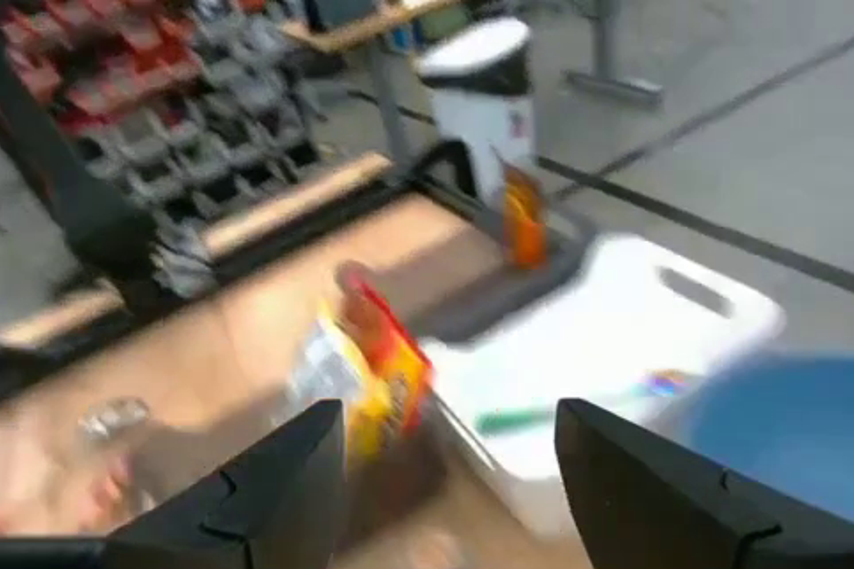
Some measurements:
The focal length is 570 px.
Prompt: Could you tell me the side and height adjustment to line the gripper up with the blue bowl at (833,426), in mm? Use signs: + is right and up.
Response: [240, -112]

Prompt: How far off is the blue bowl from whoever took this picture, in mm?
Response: 322

